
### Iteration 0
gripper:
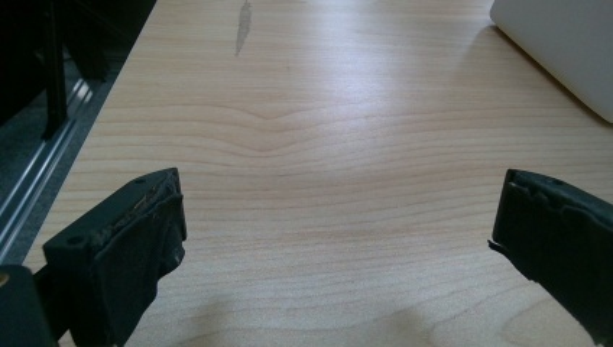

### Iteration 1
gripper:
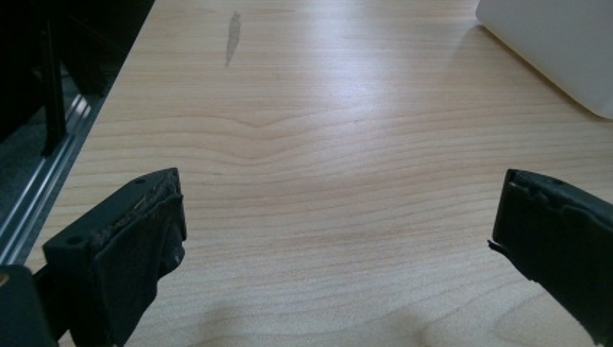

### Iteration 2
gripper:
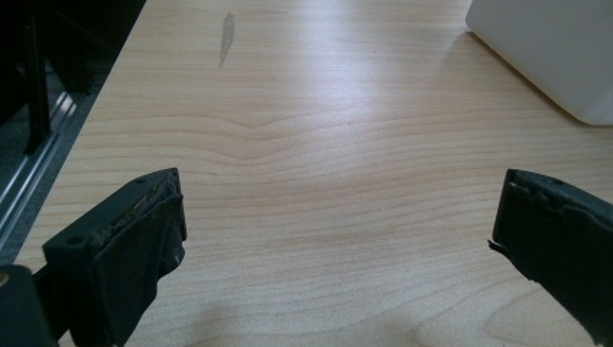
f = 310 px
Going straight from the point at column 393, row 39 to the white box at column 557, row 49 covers 115 mm.
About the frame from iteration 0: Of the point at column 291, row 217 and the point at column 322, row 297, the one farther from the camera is the point at column 291, row 217.
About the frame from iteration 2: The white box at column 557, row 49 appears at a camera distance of 211 mm.
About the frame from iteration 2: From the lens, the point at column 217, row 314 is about 111 mm away.
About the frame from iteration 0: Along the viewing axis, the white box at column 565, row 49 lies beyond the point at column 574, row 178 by 49 mm.
